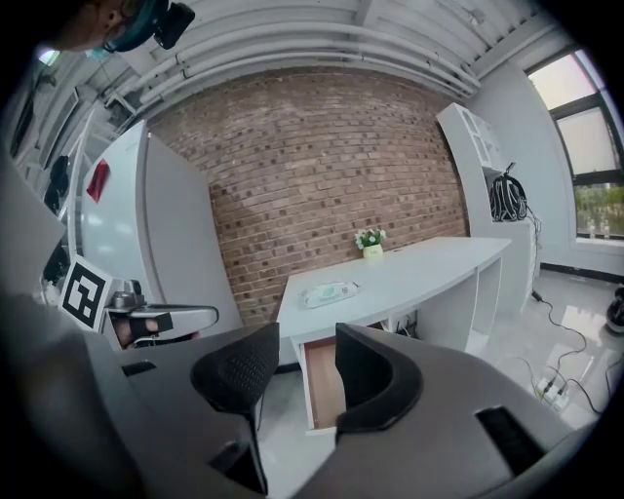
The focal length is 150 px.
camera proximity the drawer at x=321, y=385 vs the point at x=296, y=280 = The drawer at x=321, y=385.
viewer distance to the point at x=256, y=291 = 36.2 in.
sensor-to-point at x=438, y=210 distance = 40.4 in.
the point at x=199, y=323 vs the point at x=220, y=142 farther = The point at x=220, y=142.
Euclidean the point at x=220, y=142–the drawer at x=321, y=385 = 56.6 in.
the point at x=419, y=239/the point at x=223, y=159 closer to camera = The point at x=223, y=159.
